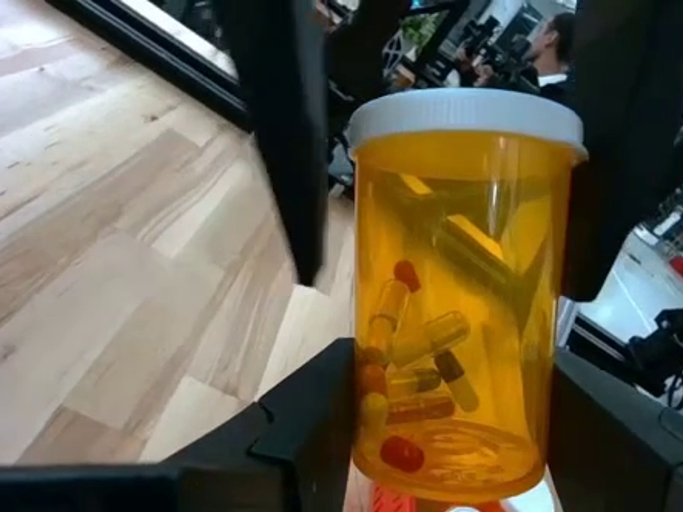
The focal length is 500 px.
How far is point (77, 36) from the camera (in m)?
0.486
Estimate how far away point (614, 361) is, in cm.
74.4
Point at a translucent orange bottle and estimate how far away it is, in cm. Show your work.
Pixel: (469, 153)
Edges: (467, 90), (467, 503)
Size in the image = 503 − 90 = 413 px
True size ≈ 6.8 cm
Depth = focal length × true size / size in the image = 500 × 6.8 / 413 = 8.2 cm
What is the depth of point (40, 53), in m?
0.428
